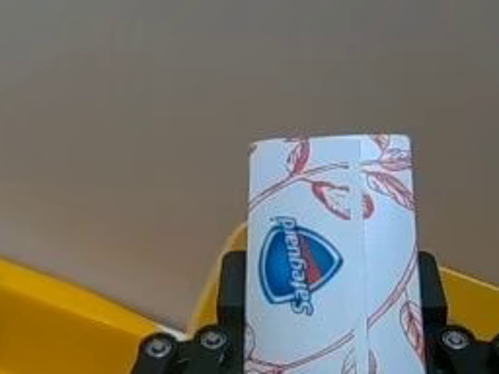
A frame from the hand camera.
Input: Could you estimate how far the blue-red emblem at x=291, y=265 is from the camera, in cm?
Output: Close to 15.0 cm.
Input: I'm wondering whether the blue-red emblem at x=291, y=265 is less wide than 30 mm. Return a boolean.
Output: True
